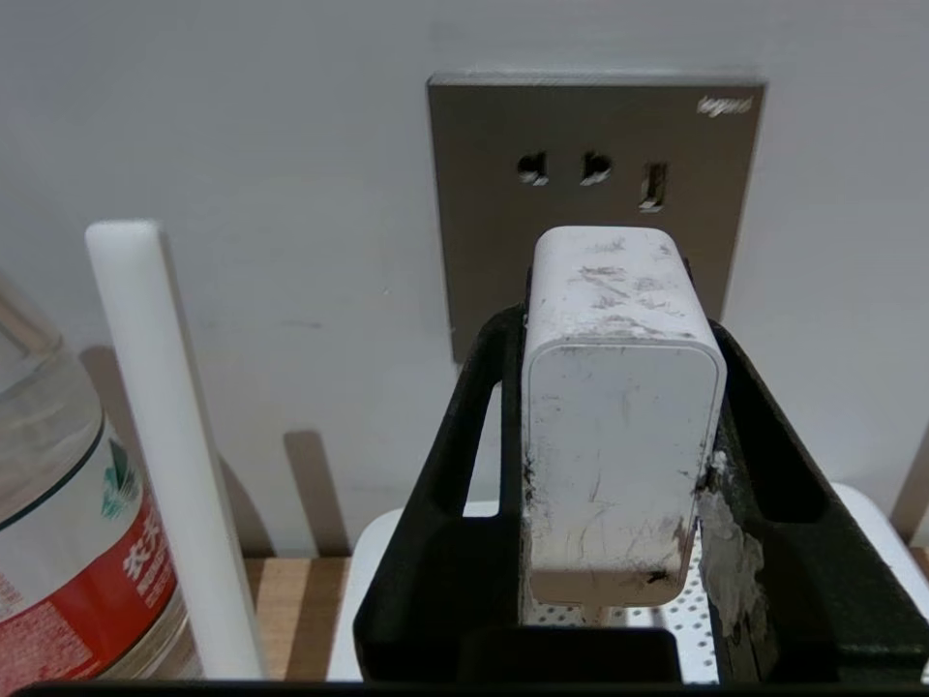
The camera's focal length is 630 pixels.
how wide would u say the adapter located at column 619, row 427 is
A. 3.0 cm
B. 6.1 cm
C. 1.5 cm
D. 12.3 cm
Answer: A
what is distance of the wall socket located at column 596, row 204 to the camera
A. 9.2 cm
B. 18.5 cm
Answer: B
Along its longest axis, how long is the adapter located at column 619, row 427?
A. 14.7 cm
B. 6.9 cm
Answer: B
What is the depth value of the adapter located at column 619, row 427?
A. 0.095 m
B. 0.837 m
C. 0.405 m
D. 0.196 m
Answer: A
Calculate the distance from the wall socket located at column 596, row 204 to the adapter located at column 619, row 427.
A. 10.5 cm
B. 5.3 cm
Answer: A
